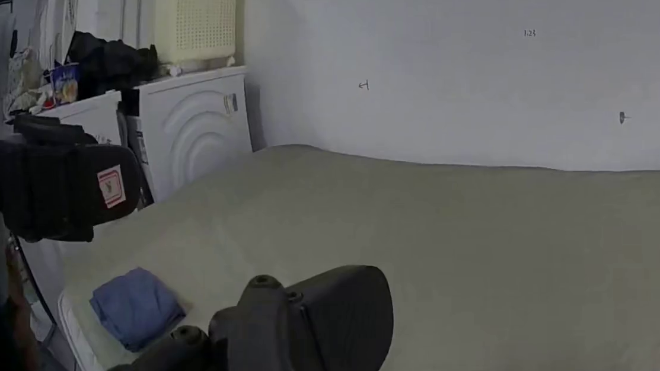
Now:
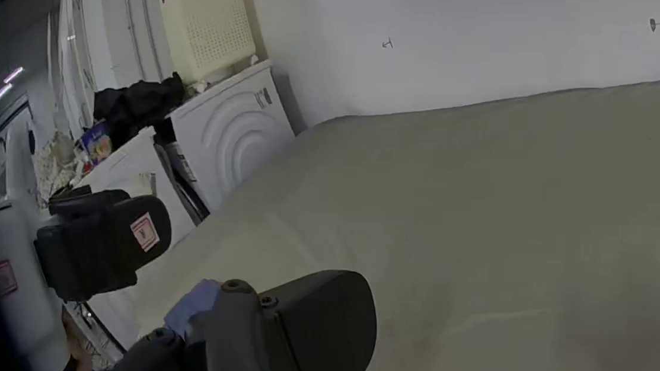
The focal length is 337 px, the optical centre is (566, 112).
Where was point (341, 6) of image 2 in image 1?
[328, 35]
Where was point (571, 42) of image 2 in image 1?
[541, 122]
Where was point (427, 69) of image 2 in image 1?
[397, 119]
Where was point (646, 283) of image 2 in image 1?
[593, 360]
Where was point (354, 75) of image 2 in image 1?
[324, 107]
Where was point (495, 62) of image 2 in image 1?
[464, 127]
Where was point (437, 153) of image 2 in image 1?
[394, 205]
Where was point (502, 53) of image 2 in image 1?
[473, 120]
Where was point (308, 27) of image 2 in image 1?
[291, 46]
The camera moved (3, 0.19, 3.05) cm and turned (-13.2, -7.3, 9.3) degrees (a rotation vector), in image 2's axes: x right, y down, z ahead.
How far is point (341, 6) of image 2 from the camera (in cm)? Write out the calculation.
Match in image 1: (328, 35)
Lens distortion: too large to triangulate
Depth by eye ~ 110.3 cm
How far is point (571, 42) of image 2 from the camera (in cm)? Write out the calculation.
Match in image 1: (541, 122)
Lens distortion: small
Without the rotation = (541, 122) rotated by (13.2, 7.3, -9.3) degrees = (580, 44)
Parallax in x = 580 - 571 = 9 px, too small to triangulate
Depth by eye ~ 113.1 cm
